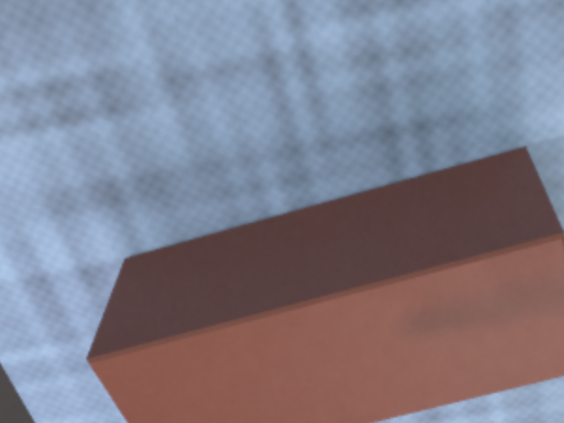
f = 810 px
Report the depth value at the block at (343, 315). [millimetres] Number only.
123
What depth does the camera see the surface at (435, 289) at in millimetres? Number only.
120
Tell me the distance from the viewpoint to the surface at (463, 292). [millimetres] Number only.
120
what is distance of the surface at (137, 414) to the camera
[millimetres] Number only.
136
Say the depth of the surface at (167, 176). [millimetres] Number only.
146
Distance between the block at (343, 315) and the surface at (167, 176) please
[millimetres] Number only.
43
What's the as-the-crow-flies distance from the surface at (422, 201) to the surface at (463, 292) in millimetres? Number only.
21
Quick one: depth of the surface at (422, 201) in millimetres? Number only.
135
